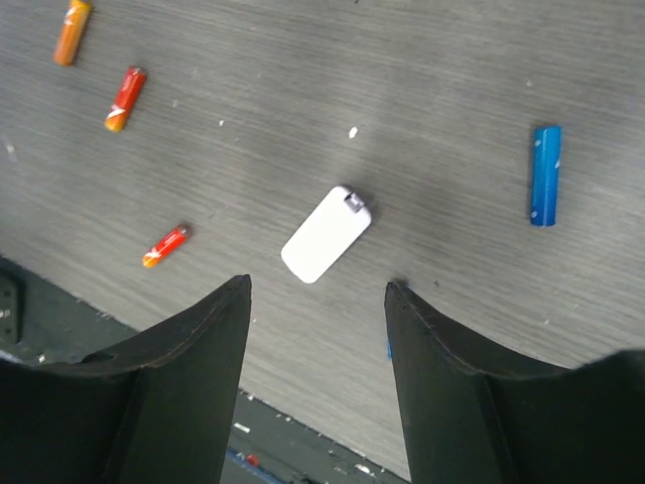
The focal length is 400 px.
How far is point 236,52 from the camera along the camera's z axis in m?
0.214

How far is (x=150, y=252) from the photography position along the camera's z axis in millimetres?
263

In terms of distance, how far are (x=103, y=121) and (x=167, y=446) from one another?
0.251 meters

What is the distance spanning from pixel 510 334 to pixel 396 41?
15.3 cm

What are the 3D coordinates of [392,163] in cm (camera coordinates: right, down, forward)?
(3.4, -3.9, 19.8)

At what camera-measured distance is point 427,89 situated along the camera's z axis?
0.601 feet

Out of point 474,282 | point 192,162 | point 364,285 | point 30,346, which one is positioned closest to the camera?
point 474,282

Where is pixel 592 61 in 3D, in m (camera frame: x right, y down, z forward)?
(0.109, -0.073, 0.158)

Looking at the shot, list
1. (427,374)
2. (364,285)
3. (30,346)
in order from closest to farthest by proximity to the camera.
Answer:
1. (427,374)
2. (364,285)
3. (30,346)

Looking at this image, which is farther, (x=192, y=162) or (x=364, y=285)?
(x=192, y=162)

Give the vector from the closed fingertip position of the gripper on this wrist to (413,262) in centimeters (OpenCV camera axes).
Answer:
(5.0, -0.7, 5.8)

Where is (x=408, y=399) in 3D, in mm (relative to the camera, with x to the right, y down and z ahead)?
(24, 45, 111)

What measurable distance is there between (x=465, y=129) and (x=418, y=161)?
0.084 feet

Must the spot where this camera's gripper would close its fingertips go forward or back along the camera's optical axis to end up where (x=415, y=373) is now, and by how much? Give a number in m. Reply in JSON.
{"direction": "back", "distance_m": 0.046}

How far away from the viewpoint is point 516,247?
187 millimetres

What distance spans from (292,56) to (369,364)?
176 mm

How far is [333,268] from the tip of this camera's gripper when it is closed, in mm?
77

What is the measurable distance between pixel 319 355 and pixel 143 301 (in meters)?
0.141

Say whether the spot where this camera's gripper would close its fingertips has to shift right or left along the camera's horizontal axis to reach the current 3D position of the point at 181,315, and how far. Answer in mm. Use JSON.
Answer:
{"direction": "left", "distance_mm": 35}

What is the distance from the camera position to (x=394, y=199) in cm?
20.2

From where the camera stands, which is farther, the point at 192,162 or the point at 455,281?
the point at 192,162

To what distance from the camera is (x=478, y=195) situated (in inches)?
7.36

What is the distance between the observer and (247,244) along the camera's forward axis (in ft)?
0.798

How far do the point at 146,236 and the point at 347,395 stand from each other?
17.2 centimetres

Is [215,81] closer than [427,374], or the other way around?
[427,374]

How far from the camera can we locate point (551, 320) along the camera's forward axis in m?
0.189

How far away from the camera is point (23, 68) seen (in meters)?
0.274
